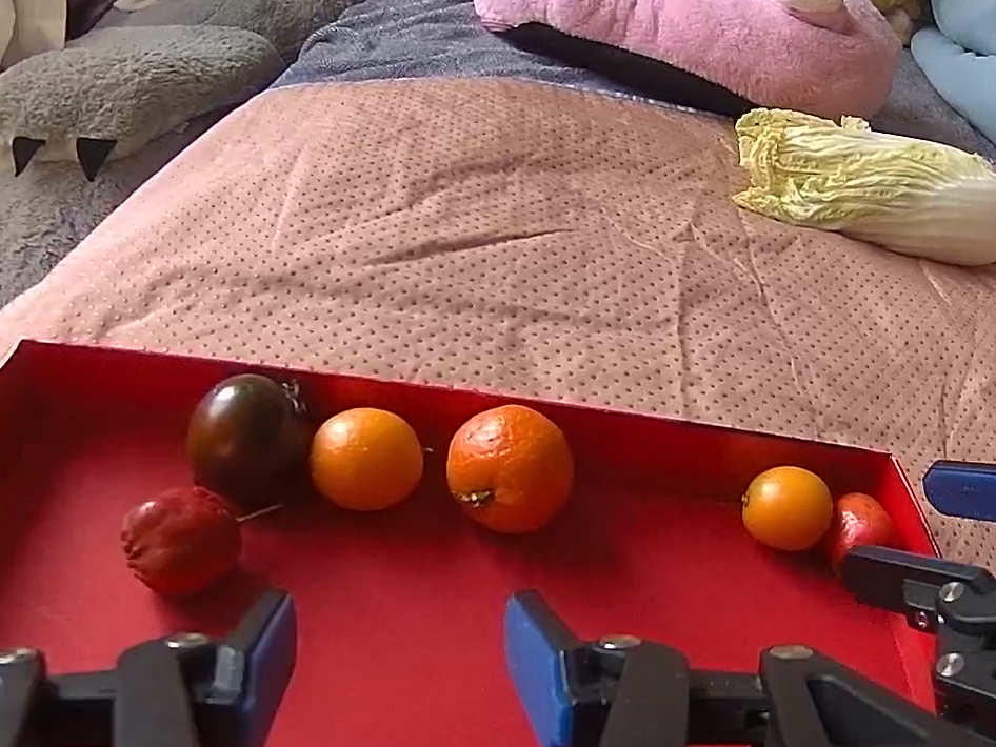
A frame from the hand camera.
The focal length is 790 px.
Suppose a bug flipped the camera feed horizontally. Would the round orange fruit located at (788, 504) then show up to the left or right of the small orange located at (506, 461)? left
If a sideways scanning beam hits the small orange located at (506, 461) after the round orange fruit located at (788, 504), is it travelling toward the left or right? left
